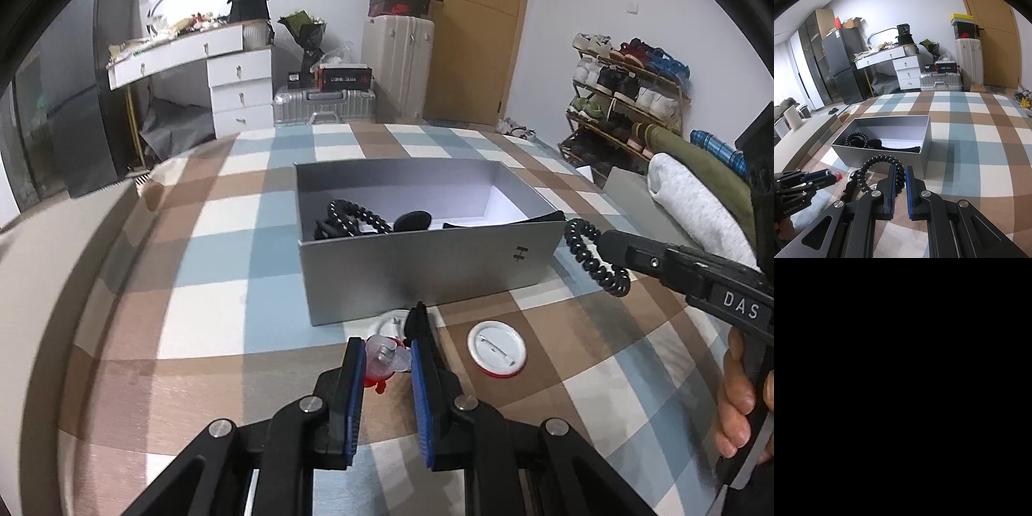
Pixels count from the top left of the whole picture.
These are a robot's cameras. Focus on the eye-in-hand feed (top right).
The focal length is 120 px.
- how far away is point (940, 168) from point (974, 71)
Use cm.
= 150.8
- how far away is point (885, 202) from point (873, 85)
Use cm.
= 204.9
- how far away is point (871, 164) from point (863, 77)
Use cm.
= 212.2
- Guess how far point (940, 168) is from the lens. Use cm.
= 20.1
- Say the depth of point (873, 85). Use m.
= 1.907
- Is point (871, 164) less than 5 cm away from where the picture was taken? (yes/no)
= No
